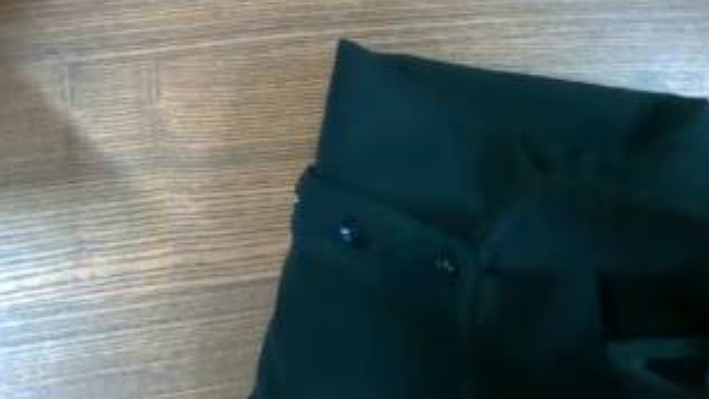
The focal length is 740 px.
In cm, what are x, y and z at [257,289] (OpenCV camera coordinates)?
(-4.4, 4.0, 33.5)

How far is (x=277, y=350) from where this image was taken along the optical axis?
30.2 cm

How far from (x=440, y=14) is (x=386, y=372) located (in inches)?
6.63

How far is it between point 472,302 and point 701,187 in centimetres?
14.7

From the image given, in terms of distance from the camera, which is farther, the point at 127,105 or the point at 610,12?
the point at 610,12

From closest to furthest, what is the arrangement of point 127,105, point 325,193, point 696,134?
point 325,193
point 127,105
point 696,134

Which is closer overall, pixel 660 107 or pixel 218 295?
pixel 218 295

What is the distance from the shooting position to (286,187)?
0.336m

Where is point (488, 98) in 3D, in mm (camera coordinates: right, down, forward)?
(64, -49, 352)

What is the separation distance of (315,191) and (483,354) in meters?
0.092

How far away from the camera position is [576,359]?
0.979 ft

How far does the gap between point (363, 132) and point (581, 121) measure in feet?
0.423

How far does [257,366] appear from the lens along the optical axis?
337mm

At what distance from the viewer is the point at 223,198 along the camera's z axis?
330mm

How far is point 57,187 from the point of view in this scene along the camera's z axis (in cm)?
31.4

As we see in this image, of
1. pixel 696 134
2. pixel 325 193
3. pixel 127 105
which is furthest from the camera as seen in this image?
pixel 696 134

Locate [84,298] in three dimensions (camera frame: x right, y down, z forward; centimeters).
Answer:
(-11.6, 4.2, 31.9)

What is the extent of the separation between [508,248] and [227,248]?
126 millimetres

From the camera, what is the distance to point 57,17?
31.1cm

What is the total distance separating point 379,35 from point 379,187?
0.090 metres

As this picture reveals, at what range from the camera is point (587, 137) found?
0.361 meters

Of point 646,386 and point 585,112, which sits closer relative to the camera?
point 646,386

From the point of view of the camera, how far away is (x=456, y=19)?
350mm
